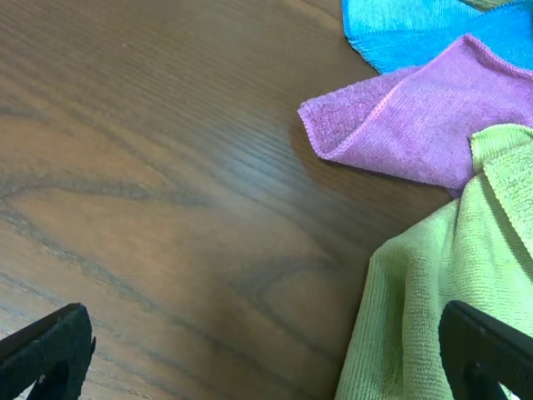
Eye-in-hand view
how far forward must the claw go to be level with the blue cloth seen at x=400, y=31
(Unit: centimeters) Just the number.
25.5
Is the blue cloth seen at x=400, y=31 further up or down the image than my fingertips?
Up.
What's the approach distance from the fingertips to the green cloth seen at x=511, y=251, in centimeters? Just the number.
9.4
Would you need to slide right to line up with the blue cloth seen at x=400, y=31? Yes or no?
Yes.
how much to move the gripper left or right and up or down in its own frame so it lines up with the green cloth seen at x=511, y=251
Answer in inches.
right 5.4, down 1.4
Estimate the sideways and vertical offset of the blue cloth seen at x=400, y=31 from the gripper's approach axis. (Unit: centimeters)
right 11.4, up 7.4
